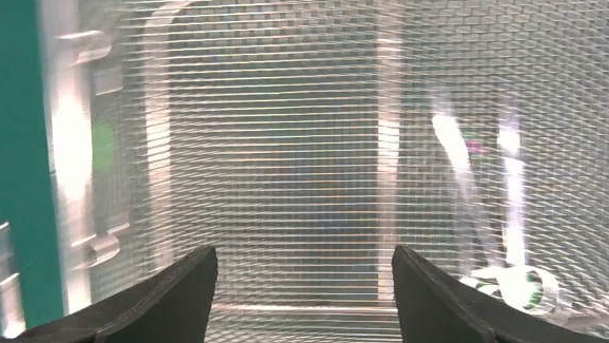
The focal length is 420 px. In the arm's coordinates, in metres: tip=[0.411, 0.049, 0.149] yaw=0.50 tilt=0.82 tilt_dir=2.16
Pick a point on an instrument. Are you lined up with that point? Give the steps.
Instrument: at (509, 286)
Going straight down, the gripper lands at: (325, 220)
Gap right in the picture ≈ 0.120 m
Gap up in the picture ≈ -0.041 m
Picture right, in the arm's axes = (cos(yaw), sin(yaw)) = (cos(0.50), sin(0.50)) = (0.878, 0.479)
Picture up, in the arm's axes = (-sin(yaw), cos(yaw)) = (-0.479, 0.878)
Move = gap right × picture right + gap up × picture up = 0.120 × (0.878, 0.479) + (-0.041) × (-0.479, 0.878) = (0.125, 0.021) m
New position = tip + move = (0.411, 0.049) + (0.125, 0.021) = (0.536, 0.070) m
Length of the move = √(0.125² + 0.021²) = 0.127 m
Lined up (within 0.02 m)? 0.127 ≥ 0.02, so no
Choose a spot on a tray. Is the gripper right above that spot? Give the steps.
Tray: at (59, 135)
Going straight down, the gripper lands at: (325, 220)
Gap right in the picture ≈ -0.136 m
Gap up in the picture ≈ 0.051 m
Picture right, in the arm's axes = (cos(yaw), sin(yaw)) = (cos(0.50), sin(0.50)) = (0.878, 0.479)
Picture up, in the arm's axes = (-sin(yaw), cos(yaw)) = (-0.479, 0.878)
Move = gap right × picture right + gap up × picture up = -0.136 × (0.878, 0.479) + 0.051 × (-0.479, 0.878) = (-0.144, -0.020) m
New position = tip + move = (0.411, 0.049) + (-0.144, -0.020) = (0.267, 0.029) m
Length of the move = √((-0.144)² + (-0.020)²) = 0.145 m
Lined up (within 0.02 m)? 0.145 ≥ 0.02, so no
